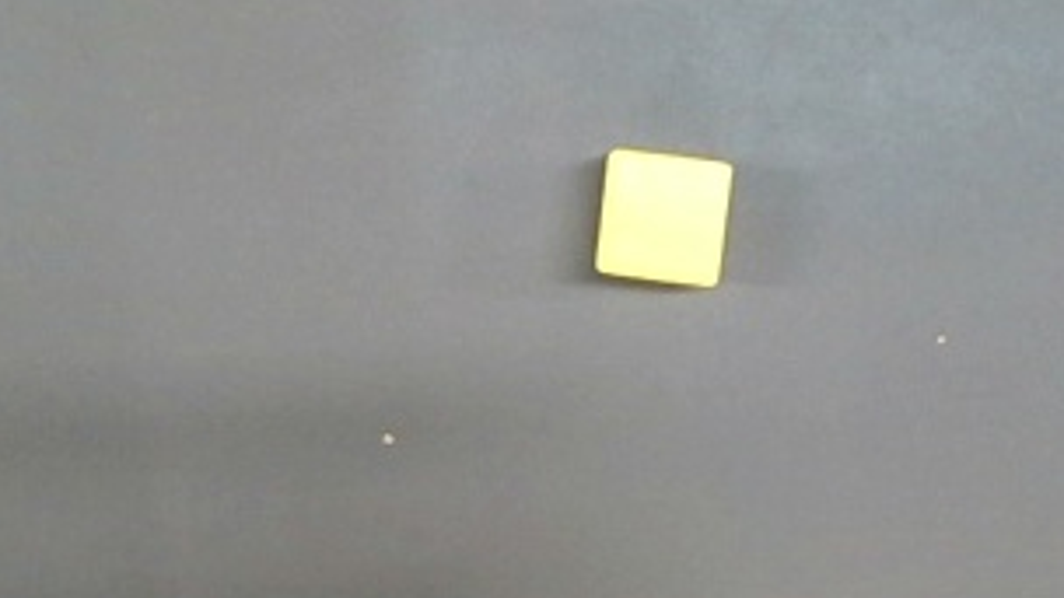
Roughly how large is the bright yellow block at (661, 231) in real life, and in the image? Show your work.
Physical span: about 5.1 cm
Edge pixels: (656, 283), (671, 154)
Apparent span = sqrt((671 - 656)^2 + (283 - 154)^2) = 130 px
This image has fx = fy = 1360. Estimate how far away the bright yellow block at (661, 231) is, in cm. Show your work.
Depth = focal length * physical span / apparent span = 1360 * 5.1 / 130 = 53.4 cm
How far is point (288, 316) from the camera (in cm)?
59.1
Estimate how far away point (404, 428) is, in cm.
60.0
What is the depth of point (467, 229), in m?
0.58
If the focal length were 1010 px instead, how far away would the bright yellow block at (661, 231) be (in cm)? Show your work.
Depth = focal length * physical span / apparent span = 1010 * 5.1 / 130 = 39.6 cm
